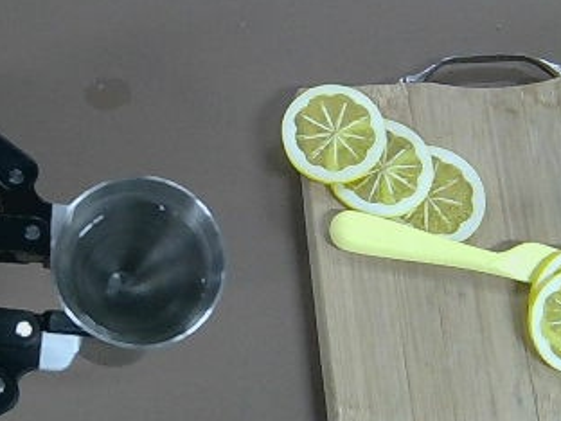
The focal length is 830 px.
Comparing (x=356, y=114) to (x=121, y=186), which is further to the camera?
(x=356, y=114)

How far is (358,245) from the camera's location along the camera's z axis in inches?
17.89

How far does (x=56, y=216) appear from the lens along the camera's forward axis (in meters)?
0.259

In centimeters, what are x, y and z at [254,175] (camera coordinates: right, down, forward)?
(-1.5, -2.0, 48.0)

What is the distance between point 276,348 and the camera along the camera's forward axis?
45.8 centimetres

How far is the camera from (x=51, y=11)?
1.593 feet

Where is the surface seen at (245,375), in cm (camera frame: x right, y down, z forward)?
(-1.9, 9.0, 45.1)

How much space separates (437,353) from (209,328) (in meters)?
0.124

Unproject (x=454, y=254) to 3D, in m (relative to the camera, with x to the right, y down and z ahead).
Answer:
(0.093, 0.024, 0.461)

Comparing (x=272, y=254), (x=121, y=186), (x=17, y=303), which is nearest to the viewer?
(x=121, y=186)

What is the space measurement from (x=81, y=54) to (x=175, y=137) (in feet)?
0.244

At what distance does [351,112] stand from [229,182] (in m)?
0.079

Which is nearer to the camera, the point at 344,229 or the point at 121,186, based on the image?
the point at 121,186

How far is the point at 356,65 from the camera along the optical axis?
1.670ft

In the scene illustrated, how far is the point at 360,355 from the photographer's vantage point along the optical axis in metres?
0.448

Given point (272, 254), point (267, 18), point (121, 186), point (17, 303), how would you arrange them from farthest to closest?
point (267, 18)
point (272, 254)
point (17, 303)
point (121, 186)

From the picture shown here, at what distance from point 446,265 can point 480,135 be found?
82 millimetres

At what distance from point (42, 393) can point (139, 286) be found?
215 millimetres

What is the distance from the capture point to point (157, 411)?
17.22 inches

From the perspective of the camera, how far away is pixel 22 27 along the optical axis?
48.0 centimetres

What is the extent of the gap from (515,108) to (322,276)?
0.504ft

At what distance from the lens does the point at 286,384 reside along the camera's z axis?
454 millimetres

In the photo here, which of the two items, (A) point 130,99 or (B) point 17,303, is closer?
(B) point 17,303
